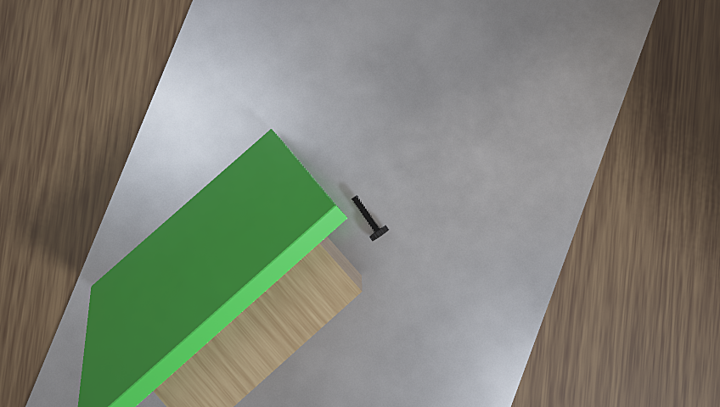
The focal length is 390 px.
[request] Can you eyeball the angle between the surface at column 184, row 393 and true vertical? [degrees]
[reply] Roughly 90 degrees
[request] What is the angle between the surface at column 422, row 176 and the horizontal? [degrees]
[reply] Roughly 0 degrees
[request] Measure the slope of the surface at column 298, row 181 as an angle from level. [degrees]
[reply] Roughly 48 degrees
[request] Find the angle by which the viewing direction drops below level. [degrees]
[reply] Roughly 88 degrees
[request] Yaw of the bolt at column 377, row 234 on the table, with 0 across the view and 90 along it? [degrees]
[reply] Roughly 55 degrees
